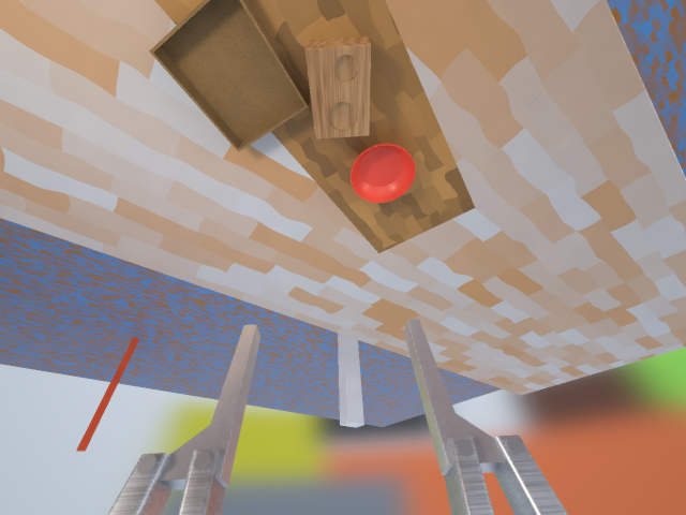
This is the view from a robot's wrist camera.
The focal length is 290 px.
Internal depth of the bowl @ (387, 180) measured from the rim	2 cm
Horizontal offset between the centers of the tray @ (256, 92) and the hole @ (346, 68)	14 cm
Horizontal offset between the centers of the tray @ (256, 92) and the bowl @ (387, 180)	23 cm
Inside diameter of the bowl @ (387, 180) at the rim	10 cm
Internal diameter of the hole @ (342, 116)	4 cm
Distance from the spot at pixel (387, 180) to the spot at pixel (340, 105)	15 cm
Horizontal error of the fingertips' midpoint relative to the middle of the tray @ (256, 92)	12 cm
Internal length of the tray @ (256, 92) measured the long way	13 cm
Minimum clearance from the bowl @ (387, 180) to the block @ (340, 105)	2 cm
